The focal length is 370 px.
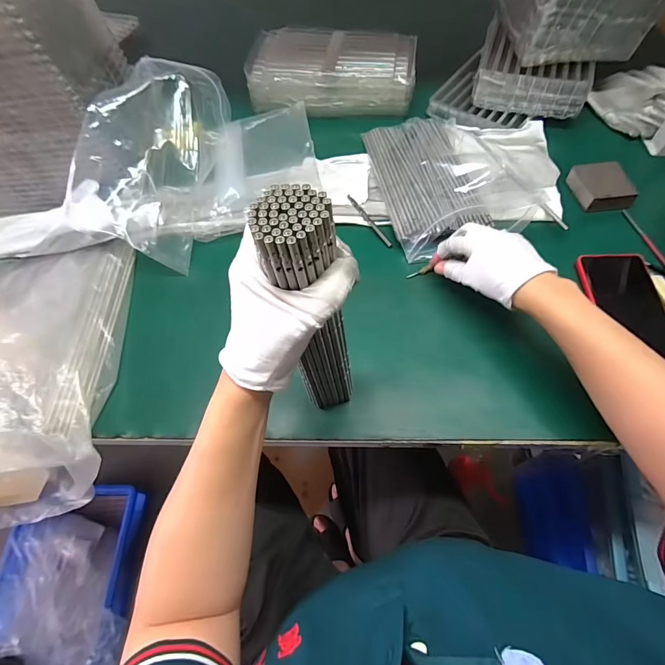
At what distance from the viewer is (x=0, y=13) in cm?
37.2

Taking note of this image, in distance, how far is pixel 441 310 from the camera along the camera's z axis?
47.4 cm

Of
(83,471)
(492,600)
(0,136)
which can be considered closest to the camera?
(492,600)

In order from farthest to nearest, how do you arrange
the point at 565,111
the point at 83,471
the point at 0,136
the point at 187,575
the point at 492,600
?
1. the point at 565,111
2. the point at 0,136
3. the point at 83,471
4. the point at 187,575
5. the point at 492,600

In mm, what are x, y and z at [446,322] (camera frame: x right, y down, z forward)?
(142, -12, 466)

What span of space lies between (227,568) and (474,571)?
7.26 inches

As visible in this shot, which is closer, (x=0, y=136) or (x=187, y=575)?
(x=187, y=575)

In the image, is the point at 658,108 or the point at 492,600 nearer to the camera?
the point at 492,600

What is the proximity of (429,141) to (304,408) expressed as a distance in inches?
18.12

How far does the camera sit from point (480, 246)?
400mm

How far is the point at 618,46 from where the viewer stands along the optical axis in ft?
1.794

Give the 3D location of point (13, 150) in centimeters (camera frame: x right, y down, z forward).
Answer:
(-42.9, -24.4, 50.2)

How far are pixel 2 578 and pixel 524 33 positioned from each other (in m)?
1.526

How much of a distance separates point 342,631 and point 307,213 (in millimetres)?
261

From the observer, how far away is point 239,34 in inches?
38.48

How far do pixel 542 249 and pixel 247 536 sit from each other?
19.94 inches

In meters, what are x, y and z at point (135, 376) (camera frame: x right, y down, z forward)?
(-0.254, 0.057, 0.482)

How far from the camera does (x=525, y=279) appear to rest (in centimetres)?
37.5

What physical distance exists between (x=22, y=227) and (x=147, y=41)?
0.640 meters

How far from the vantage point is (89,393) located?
429 mm

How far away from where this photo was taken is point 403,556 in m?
0.295

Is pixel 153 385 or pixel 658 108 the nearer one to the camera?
pixel 153 385

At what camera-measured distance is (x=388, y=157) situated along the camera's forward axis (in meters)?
0.579
